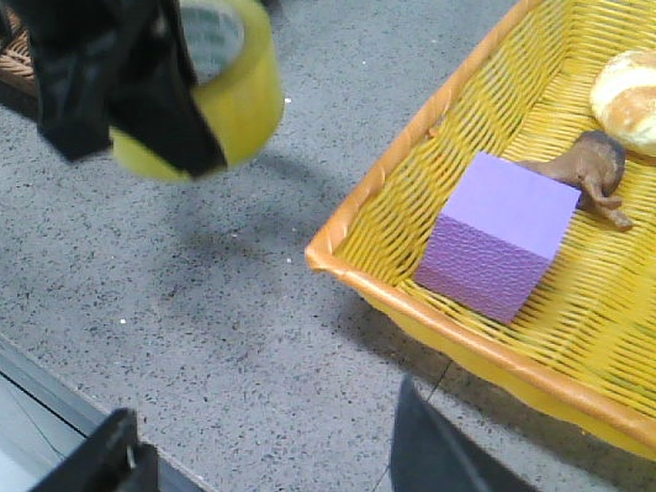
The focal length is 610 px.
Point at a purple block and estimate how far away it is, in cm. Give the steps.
Pixel: (503, 221)
Endpoints: (467, 306), (524, 169)
Span in the image = sqrt((524 - 467)**2 + (306 - 169)**2) = 148 px
Actual span ~ 8.1 cm
Distance from the camera = focal length * actual span / span in the image = 610 * 8.1 / 148 = 33.4 cm
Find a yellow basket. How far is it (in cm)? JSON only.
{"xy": [575, 356], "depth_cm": 33.8}
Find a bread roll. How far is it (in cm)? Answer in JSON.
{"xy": [624, 89], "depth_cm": 42.3}
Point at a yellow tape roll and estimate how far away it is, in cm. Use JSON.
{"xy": [227, 31], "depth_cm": 31.5}
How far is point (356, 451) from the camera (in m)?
0.322
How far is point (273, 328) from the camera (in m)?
0.369
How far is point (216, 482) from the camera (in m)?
0.314
